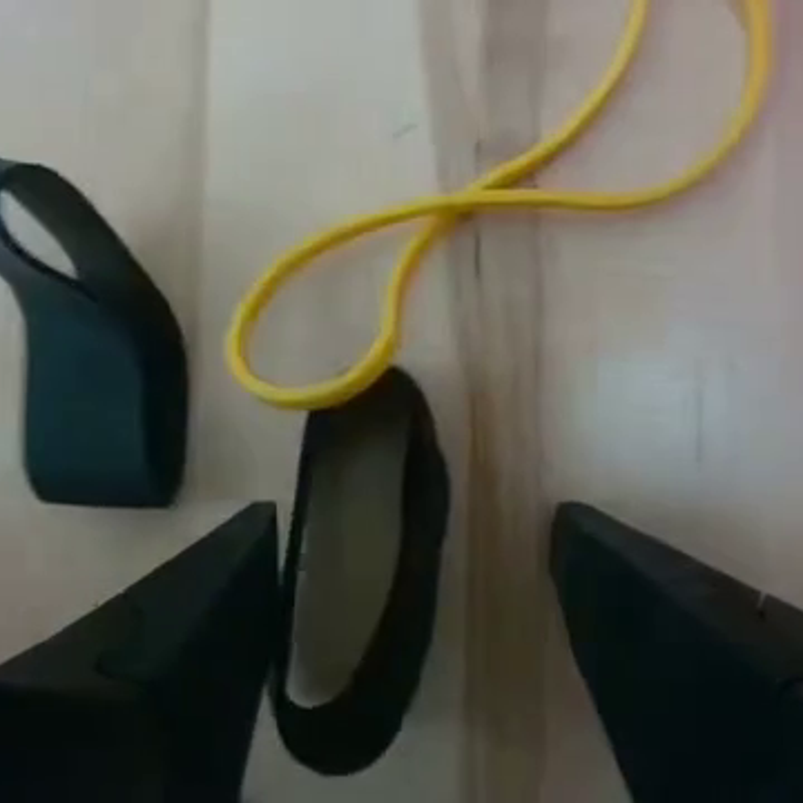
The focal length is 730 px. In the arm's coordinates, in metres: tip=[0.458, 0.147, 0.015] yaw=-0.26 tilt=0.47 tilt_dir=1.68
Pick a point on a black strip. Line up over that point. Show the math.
Black strip: at (108, 366)
Spot straight below the gripper: (420, 534)
Offset right in the image ≈ -0.043 m
Offset up in the image ≈ 0.025 m
Image right, in the arm's axes = (cos(yaw), sin(yaw)) = (cos(-0.26), sin(-0.26)) = (0.966, -0.257)
Image up, in the arm's axes = (-sin(yaw), cos(yaw)) = (0.257, 0.966)
Move = offset right × image right + offset up × image up = -0.043 × (0.966, -0.257) + 0.025 × (0.257, 0.966) = (-0.035, 0.035) m
Target = tip + move = (0.458, 0.147) + (-0.035, 0.035) = (0.423, 0.182) m
Distance to move = √((-0.035)² + 0.035²) = 0.049 m
Lined up already (within 0.02 m)? 0.049 ≥ 0.02, so no
